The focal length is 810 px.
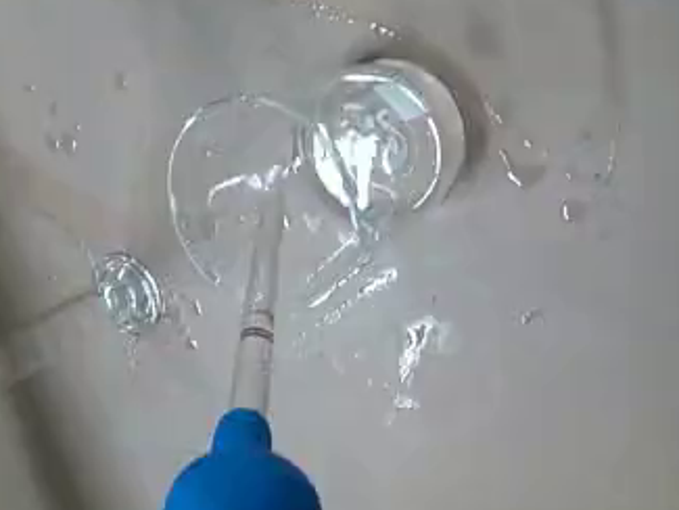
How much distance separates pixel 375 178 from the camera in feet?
1.42

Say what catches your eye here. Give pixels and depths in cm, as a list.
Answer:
- pipette (247, 462): 14.4 cm

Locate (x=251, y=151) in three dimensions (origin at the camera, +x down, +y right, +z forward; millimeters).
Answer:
(-60, -51, 469)

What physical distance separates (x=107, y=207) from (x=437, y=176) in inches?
9.64

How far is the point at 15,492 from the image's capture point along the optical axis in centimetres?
73.6

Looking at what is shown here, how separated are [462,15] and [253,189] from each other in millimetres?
161

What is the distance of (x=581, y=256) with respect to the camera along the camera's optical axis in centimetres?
39.3

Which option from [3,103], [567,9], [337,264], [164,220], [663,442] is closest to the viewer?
[567,9]

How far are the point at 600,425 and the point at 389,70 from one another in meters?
0.21

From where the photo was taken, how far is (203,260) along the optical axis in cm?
51.6

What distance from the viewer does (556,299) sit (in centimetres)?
40.7

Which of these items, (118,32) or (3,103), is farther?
(3,103)

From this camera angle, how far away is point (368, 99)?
1.372 feet

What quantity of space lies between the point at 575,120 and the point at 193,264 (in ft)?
0.85

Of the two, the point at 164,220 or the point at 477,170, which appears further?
the point at 164,220

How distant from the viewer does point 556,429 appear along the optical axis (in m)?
0.43

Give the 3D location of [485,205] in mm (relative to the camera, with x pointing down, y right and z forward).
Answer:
(-24, 72, 409)

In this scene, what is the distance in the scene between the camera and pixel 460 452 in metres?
0.47
